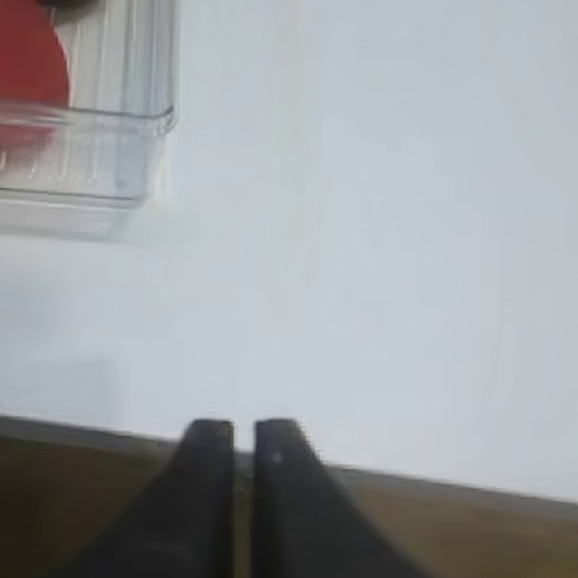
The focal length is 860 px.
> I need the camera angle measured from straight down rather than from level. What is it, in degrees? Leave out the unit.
34
